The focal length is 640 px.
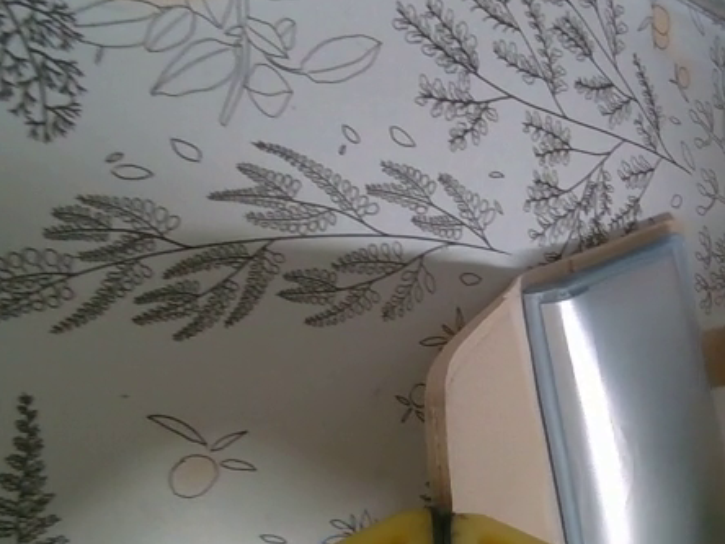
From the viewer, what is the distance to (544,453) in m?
0.15

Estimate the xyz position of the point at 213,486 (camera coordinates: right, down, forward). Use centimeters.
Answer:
(-2.7, 3.9, 11.8)

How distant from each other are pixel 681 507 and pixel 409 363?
3.73 inches

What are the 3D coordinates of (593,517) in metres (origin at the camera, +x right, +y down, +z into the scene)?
(0.060, 0.064, 0.157)

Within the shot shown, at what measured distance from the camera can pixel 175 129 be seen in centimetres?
11.7

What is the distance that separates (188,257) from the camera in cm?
11.7

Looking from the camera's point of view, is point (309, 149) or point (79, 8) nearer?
point (79, 8)

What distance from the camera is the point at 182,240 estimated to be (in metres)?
0.12

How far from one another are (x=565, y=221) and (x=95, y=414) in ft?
0.41

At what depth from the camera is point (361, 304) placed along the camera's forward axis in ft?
0.45

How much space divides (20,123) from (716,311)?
213 mm

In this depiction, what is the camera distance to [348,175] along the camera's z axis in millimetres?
135

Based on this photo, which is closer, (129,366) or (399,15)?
(129,366)

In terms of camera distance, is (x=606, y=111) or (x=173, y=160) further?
(x=606, y=111)

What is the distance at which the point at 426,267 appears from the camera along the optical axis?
0.15 metres

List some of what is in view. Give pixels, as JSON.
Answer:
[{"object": "shiny clear sleeves", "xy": [621, 427]}]

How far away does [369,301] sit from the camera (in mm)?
137
